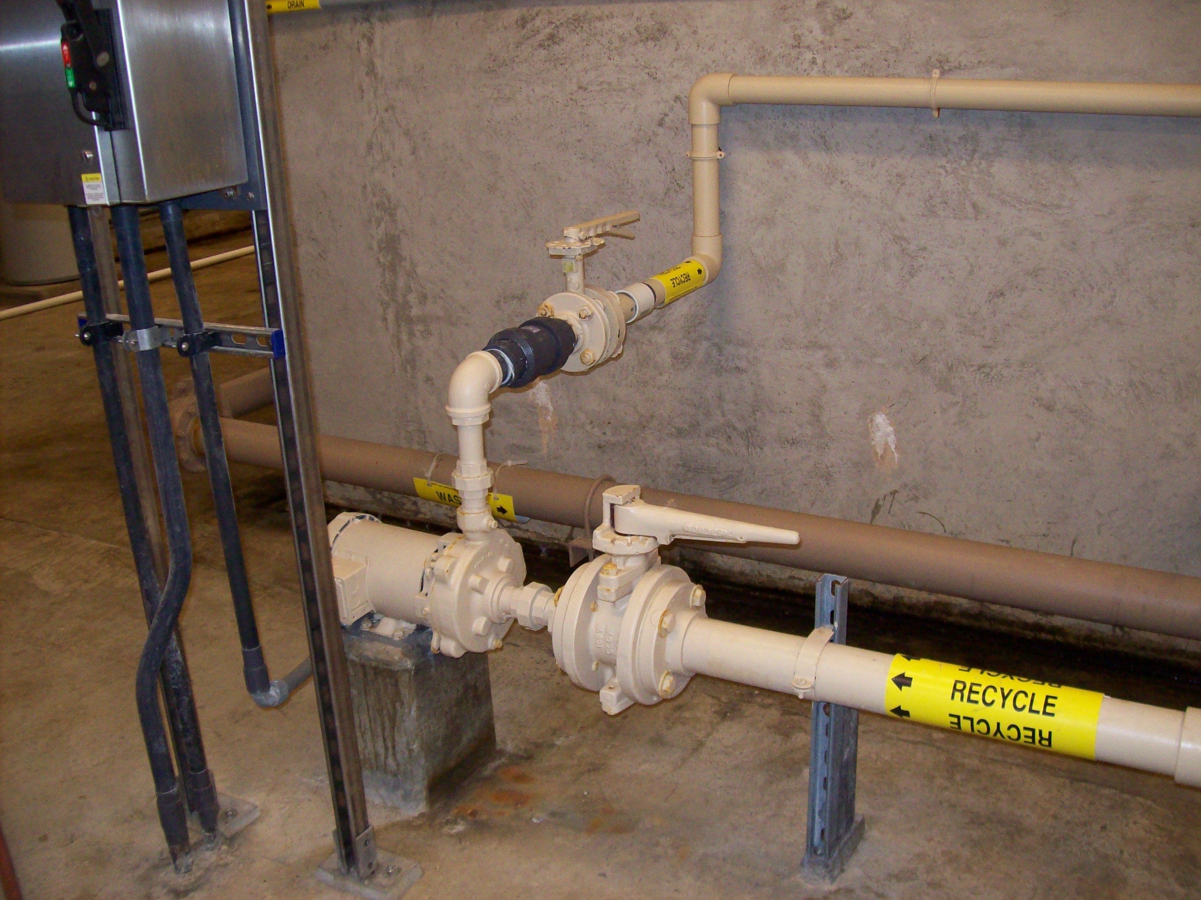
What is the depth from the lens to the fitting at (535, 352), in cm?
217.9
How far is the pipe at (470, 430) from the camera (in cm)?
207.9
